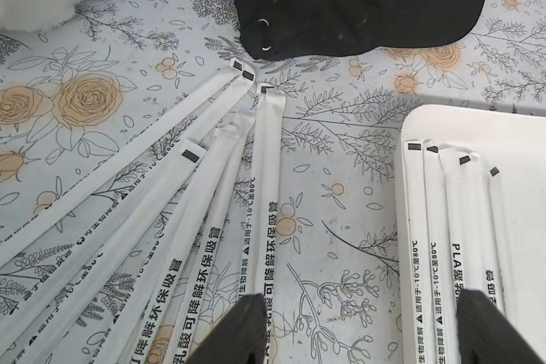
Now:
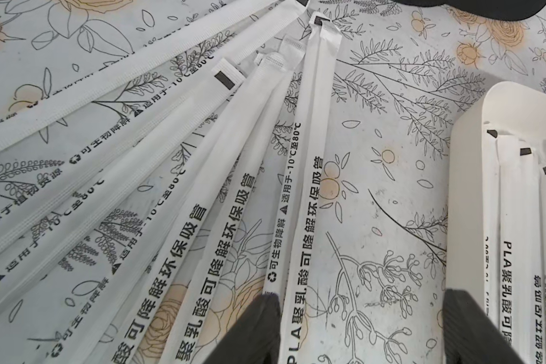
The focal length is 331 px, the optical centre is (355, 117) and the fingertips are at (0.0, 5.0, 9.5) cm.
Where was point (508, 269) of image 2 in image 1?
[458, 268]
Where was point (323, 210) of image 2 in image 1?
[282, 245]
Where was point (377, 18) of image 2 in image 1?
[318, 74]
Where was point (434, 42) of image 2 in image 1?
[371, 82]
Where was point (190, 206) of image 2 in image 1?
[170, 261]
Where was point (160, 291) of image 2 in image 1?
[150, 331]
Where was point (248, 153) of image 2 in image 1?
[214, 210]
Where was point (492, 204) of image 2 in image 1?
[438, 212]
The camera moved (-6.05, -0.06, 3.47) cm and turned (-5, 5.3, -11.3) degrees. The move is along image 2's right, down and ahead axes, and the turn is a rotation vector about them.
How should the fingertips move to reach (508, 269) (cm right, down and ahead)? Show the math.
Match in image 1: (458, 268)
Lens distortion: small
With the camera's turn undone = (458, 268) rotated by (5, -5.3, 11.3) degrees = (396, 245)
Parallax in x = 396 − 508 = -112 px
Pixels from centre = 396 − 355 = 41 px
Depth = (focal length × move right − pixels from centre × move ahead) / parallax = (331 × (-6.05) − 41 × 3.47) / (-112) = (-2002.55 − 142.27) / (-112) = -2144.82 / (-112) = 19.2 cm
Right of the camera ≈ 8.8 cm
Down from the camera ≈ 8.2 cm
From the fingertips = (right, down, depth) − fingertips = (8.8, 8.2, 19.2) − (0.0, 5.0, 9.5) = (8.8, 3.2, 9.7) cm
Between the fingers? no
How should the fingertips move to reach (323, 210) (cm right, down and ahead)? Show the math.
Match in image 1: (282, 245)
Lens distortion: small
With the camera's turn undone = (282, 245) rotated by (5, -5.3, 11.3) degrees = (231, 196)
Parallax in x = 231 − 323 = -92 px
Pixels from centre = 231 − 355 = -124 px
Depth = (focal length × move right − pixels from centre × move ahead) / parallax = (331 × (-6.05) − (-124) × 3.47) / (-92) = (-2002.55 − (-430.28)) / (-92) = -1572.27 / (-92) = 17.1 cm
Right of the camera ≈ -1.6 cm
Down from the camera ≈ 4.5 cm
From the fingertips = (right, down, depth) − fingertips = (-1.6, 4.5, 17.1) − (0.0, 5.0, 9.5) = (-1.6, -0.5, 7.6) cm
Between the fingers? no
